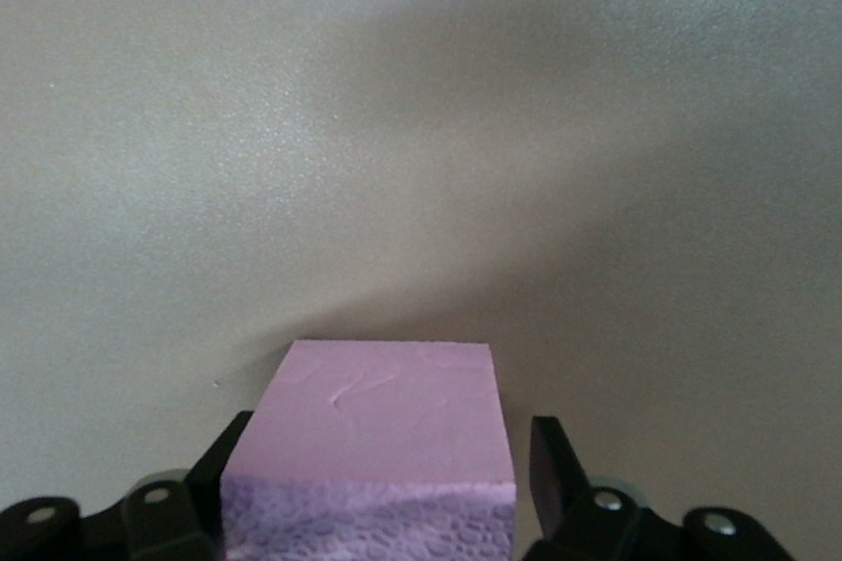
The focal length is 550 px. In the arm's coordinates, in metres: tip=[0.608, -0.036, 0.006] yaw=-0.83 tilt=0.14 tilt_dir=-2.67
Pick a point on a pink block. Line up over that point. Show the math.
Pink block: pixel (378, 415)
Where the gripper would land: (401, 429)
Error right in the image: about -0.001 m
Error up in the image: about 0.028 m
Image right, in the arm's axes = (cos(yaw), sin(yaw)) = (cos(-0.83), sin(-0.83)) = (0.675, -0.738)
Image up, in the arm's axes = (-sin(yaw), cos(yaw)) = (0.738, 0.675)
Move = error right * image right + error up * image up = -0.001 * (0.675, -0.738) + 0.028 * (0.738, 0.675) = (0.020, 0.020) m
Goal = tip + move = (0.608, -0.036) + (0.020, 0.020) = (0.628, -0.016) m
Length of the move = sqrt(0.020^2 + 0.020^2) = 0.028 m
Lined up before the move (within 0.02 m)? 0.028 >= 0.02, so no
